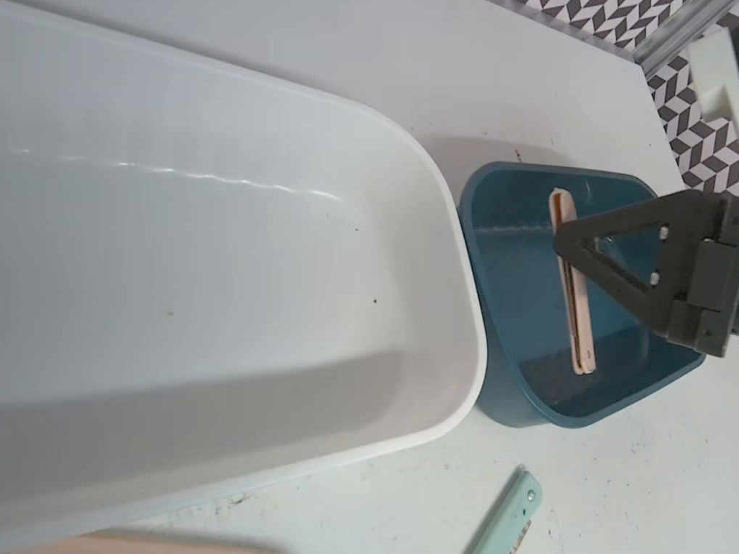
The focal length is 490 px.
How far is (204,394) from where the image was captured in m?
0.261

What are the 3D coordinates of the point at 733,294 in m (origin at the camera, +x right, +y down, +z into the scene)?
(0.149, 0.005, 0.169)

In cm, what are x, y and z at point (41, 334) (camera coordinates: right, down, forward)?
(-12.1, 2.4, 24.9)

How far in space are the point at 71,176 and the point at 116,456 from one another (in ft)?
0.384

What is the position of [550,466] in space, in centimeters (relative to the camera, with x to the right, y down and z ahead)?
(12.8, 12.9, 32.6)

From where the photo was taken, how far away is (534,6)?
554mm

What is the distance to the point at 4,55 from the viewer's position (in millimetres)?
253

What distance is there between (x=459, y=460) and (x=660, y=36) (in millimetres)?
643

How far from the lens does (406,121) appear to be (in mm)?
391

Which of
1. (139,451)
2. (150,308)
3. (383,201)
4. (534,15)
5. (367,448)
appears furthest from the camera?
(534,15)

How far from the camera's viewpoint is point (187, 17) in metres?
0.340

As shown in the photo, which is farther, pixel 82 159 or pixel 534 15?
pixel 534 15

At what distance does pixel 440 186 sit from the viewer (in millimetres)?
277

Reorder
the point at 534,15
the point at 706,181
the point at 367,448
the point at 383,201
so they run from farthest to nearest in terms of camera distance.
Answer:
the point at 706,181, the point at 534,15, the point at 383,201, the point at 367,448

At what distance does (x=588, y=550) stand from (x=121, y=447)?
0.930ft

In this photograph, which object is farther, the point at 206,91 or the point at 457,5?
the point at 457,5

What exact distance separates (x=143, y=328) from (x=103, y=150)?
80 mm

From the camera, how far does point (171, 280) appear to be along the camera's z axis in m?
0.275

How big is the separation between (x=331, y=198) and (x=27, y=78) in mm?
128

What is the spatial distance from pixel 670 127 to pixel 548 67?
0.912 feet

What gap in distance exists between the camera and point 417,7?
437 millimetres

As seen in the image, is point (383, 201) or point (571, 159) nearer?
point (383, 201)

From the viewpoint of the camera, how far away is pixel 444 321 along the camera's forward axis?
0.276 meters
